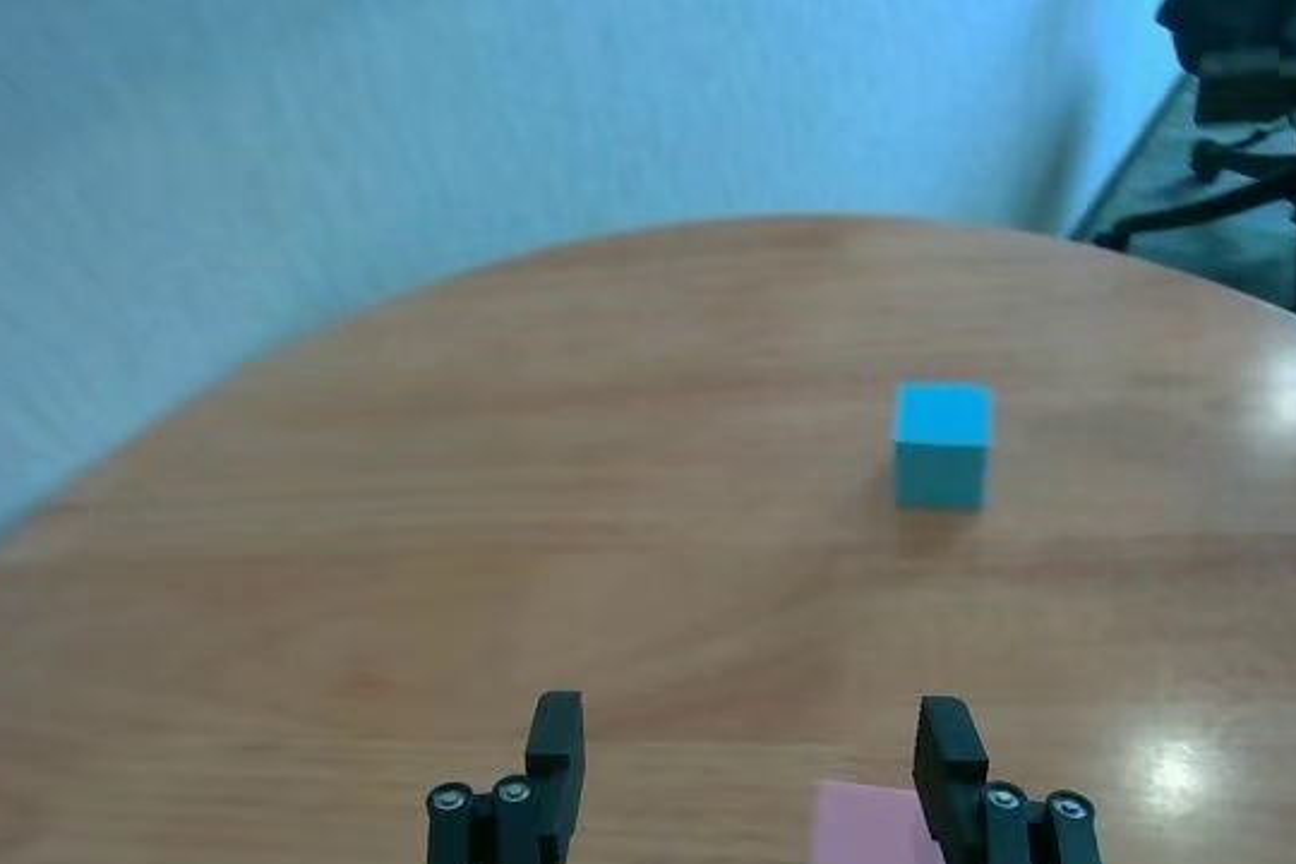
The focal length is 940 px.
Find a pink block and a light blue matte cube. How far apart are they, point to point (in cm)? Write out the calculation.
Pink block: pixel (877, 862), depth ≈ 20.7 cm
Light blue matte cube: pixel (939, 435), depth ≈ 30.4 cm
Gap across the image ≈ 10.7 cm
Depth gap = 30.4 - 20.7 = 9.7 cm
Straight-line distance = sqrt(gap across the image^2 + depth gap^2) = sqrt(10.7^2 + 9.7^2) = 14.4 cm
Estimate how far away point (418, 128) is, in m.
0.504
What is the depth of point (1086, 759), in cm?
24.8
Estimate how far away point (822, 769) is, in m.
0.258
